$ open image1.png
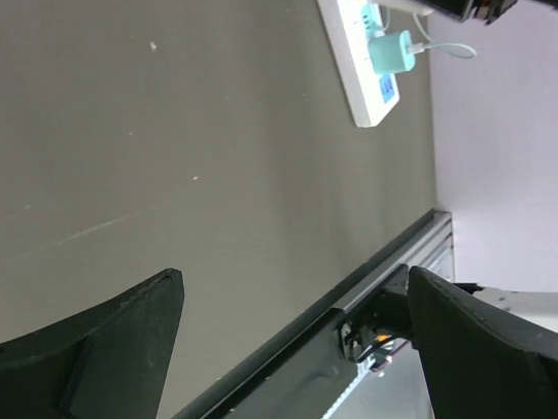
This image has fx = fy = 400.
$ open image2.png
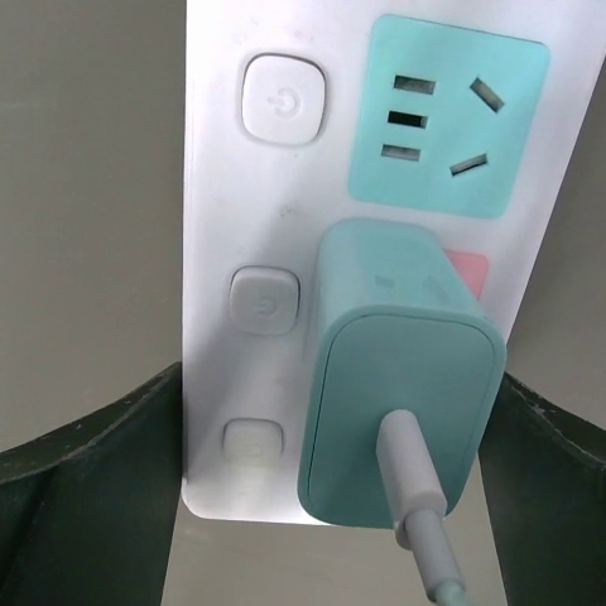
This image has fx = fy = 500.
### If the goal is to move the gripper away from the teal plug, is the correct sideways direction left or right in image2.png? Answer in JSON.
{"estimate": "left"}

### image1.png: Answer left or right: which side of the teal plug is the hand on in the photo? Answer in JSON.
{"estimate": "left"}

